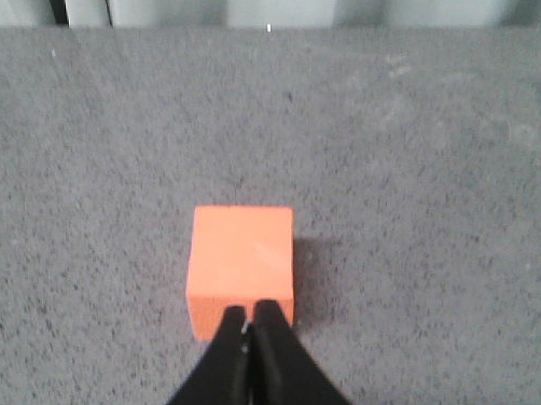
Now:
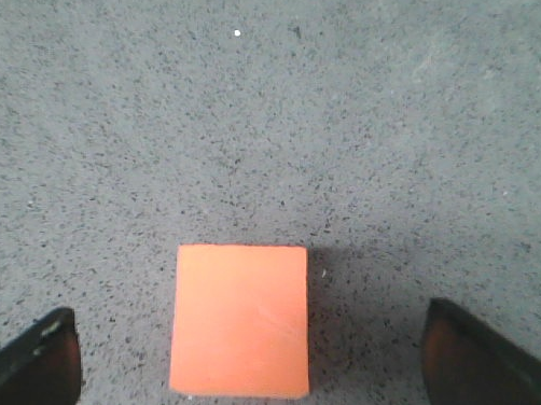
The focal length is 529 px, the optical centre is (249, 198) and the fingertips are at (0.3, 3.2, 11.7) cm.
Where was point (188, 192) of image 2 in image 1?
[202, 200]
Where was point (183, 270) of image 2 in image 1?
[199, 223]
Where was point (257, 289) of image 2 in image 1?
[254, 234]
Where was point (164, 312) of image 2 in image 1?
[180, 282]
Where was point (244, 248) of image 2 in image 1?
[245, 209]
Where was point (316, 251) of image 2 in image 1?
[304, 241]
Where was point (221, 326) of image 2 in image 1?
[226, 257]
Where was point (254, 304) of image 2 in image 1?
[252, 243]
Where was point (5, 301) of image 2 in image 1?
[53, 274]
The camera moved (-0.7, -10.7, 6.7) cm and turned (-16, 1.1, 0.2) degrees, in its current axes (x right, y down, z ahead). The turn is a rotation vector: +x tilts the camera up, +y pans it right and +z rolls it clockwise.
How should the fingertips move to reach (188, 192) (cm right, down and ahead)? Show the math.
Match in image 1: (202, 200)
Lens distortion: small
With the camera's turn undone = (202, 200) rotated by (16, -1.1, -0.2) degrees = (189, 49)
Disparity in y = 49 − 192 = -143 px
Pixels from centre = 49 − 198 = -149 px
Depth = (focal length × move down − pixels from centre × move ahead) / disparity = (529 × (-10.7) − (-149) × 6.7) / (-143) = (-5660.3 − (-998.3)) / (-143) = -4662 / (-143) = 32.6 cm
Right of the camera = (x − centre x) × depth / focal length = (188 − 249) × 32.6 / 529 = -3.8 cm
Down from the camera = (y − centre y) × depth / focal length = (192 − 198) × 32.6 / 529 = -0.4 cm
From the fingertips = (right, down, depth) − fingertips = (-3.8, -0.4, 32.6) − (0.3, 3.2, 11.7) = (-4.1, -3.6, 20.9) cm
If I closed now, would that point be between the fingertips? no
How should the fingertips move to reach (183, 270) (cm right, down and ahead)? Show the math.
Match in image 1: (199, 223)
Lens distortion: small
With the camera's turn undone = (199, 223) rotated by (16, -1.1, -0.2) degrees = (187, 73)
Disparity in y = 73 − 270 = -197 px
Pixels from centre = 73 − 198 = -125 px
Depth = (focal length × move down − pixels from centre × move ahead) / disparity = (529 × (-10.7) − (-125) × 6.7) / (-197) = (-5660.3 − (-837.5)) / (-197) = -4822.8 / (-197) = 24.5 cm
Right of the camera = (x − centre x) × depth / focal length = (183 − 249) × 24.5 / 529 = -3.1 cm
Down from the camera = (y − centre y) × depth / focal length = (270 − 198) × 24.5 / 529 = 3.3 cm
From the fingertips = (right, down, depth) − fingertips = (-3.1, 3.3, 24.5) − (0.3, 3.2, 11.7) = (-3.4, 0.1, 12.8) cm
If I closed now, would that point be between the fingertips? no
